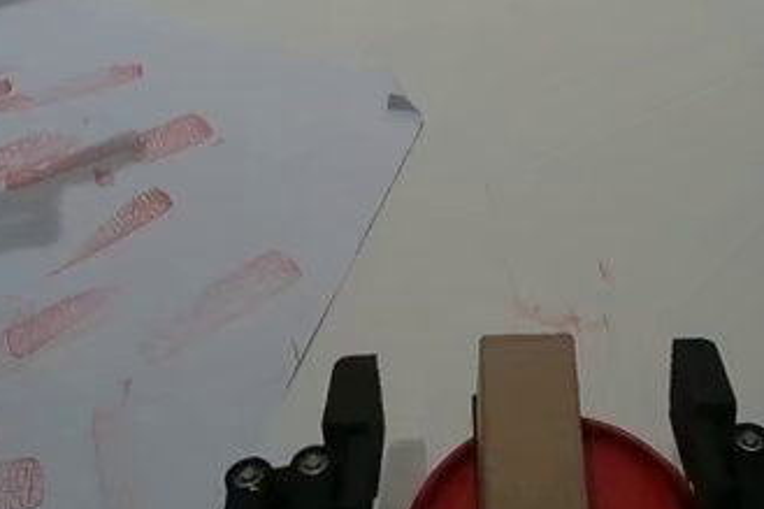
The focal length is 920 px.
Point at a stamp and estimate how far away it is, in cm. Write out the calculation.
Location: (532, 452)
Endpoints: (477, 455), (584, 447)
Apparent span = √((584 − 477)² + (455 − 447)²) = 107 px
Actual span ≈ 1.8 cm
Distance = focal length × actual span / apparent span = 920 × 1.8 / 107 = 15.5 cm
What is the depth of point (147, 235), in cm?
24.9
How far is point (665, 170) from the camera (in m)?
0.267
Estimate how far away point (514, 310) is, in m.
0.239
